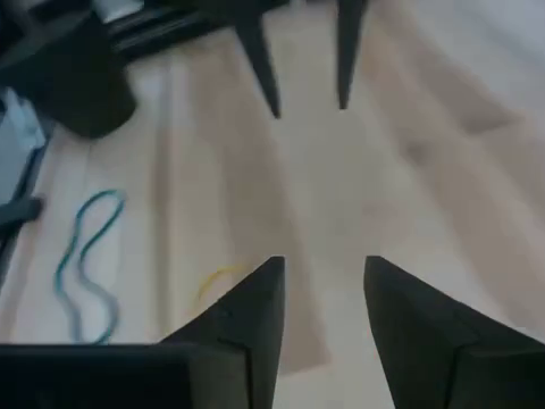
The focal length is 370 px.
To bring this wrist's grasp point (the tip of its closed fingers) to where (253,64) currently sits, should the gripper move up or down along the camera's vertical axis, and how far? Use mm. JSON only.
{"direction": "up", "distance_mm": 92}

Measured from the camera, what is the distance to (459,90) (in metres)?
0.278

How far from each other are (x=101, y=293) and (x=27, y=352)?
0.808 feet

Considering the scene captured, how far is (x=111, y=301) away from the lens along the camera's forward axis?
0.829ft

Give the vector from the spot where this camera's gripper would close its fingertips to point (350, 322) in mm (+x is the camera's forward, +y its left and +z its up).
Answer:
(90, -26, -45)

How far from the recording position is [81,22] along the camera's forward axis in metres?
0.319

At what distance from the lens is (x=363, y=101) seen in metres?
0.301

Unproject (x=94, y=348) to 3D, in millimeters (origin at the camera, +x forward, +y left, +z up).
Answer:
(37, 17, -14)

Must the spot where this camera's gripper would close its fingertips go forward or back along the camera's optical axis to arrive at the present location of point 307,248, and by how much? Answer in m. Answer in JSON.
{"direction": "forward", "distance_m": 0.126}

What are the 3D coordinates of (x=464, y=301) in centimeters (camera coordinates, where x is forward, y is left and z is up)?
(18.7, -10.0, -5.1)

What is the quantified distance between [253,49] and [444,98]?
6.56 inches

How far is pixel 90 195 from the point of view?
1.077ft

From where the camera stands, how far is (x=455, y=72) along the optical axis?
29.1cm

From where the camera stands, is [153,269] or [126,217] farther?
[126,217]

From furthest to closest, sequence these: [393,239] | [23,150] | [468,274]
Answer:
[23,150] > [393,239] > [468,274]

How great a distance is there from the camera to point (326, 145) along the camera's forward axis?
283mm

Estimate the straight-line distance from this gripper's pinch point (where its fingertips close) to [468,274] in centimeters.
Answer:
12.6

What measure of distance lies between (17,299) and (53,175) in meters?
0.131

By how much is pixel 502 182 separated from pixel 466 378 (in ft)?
0.671

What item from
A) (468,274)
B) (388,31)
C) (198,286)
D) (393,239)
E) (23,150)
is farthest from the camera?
(23,150)

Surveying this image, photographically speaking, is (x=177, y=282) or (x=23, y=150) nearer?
(x=177, y=282)

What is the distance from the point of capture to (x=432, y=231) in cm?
21.6

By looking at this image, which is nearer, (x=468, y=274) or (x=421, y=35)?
(x=468, y=274)

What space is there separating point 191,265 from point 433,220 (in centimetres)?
15.9

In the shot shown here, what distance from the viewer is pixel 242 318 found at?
68mm

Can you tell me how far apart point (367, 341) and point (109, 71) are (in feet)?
1.065

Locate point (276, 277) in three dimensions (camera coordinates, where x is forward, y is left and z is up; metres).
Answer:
(0.089, -0.001, -0.018)
